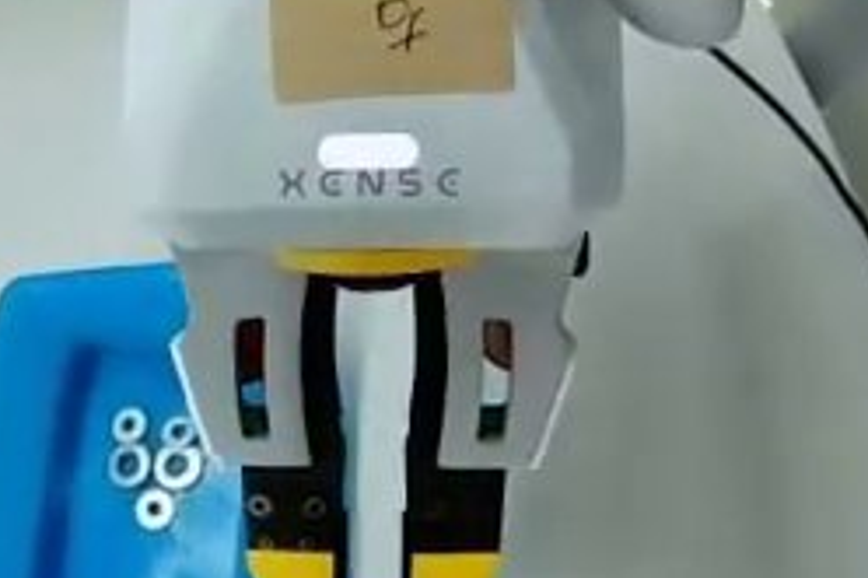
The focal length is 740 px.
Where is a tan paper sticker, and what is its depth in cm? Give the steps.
Pixel: (418, 22)
Opposite edges: (270, 35), (511, 22)
Size in pixels = √((511 − 270)² + (35 − 22)²) = 241 px
Physical size ≈ 2.5 cm
Distance = focal length × physical size ÷ size in pixels = 740 × 2.5 ÷ 241 = 7.7 cm
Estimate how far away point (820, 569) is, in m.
0.23
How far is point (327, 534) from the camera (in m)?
0.16
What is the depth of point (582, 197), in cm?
8.1
